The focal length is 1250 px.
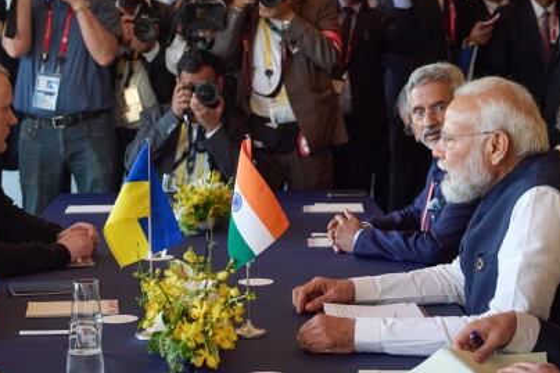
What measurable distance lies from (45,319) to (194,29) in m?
2.97

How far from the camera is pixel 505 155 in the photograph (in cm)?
314

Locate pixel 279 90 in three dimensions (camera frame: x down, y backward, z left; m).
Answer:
(-0.46, -6.04, 0.00)

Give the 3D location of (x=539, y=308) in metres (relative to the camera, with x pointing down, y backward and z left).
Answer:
(0.28, -2.85, -0.58)

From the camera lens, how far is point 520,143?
10.3 ft

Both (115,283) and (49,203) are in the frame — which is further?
(49,203)

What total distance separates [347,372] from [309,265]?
126 cm

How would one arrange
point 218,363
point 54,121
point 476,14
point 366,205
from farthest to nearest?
point 476,14 → point 54,121 → point 366,205 → point 218,363

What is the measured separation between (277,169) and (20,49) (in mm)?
1432

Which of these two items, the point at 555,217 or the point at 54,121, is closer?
the point at 555,217

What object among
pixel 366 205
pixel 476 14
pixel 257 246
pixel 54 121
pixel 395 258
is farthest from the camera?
pixel 476 14

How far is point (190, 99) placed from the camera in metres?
5.48

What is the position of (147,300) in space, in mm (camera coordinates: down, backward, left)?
(242, -2636, 281)

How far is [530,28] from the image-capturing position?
23.2 ft

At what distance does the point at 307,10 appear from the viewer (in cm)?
624

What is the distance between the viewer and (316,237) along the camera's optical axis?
430 cm

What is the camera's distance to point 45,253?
372 cm

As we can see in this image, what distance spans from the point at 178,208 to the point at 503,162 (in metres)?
1.46

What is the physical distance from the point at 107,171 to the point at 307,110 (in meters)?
1.03

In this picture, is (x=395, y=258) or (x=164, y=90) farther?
(x=164, y=90)

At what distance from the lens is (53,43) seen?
20.3 feet

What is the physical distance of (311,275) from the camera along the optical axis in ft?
11.9

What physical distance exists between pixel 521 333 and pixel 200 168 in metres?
3.05
